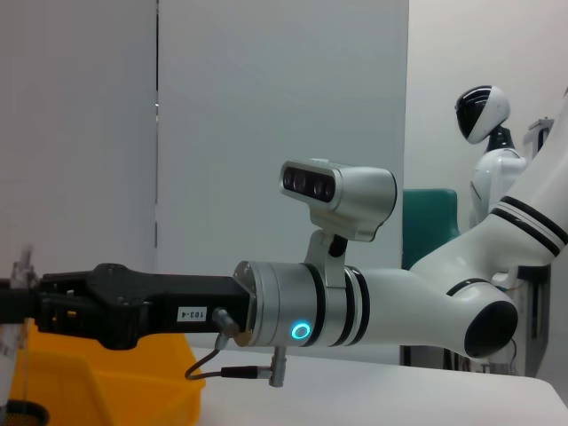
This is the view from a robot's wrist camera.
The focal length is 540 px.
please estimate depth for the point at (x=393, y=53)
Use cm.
Around 80.7 cm.
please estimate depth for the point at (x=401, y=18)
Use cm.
Around 80.5 cm.
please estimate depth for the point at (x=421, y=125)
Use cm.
Around 261.9 cm.
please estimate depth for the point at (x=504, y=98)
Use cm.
Around 197.7 cm.
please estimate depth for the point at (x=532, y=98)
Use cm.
Around 249.1 cm.
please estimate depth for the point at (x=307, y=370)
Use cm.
Around 75.4 cm.
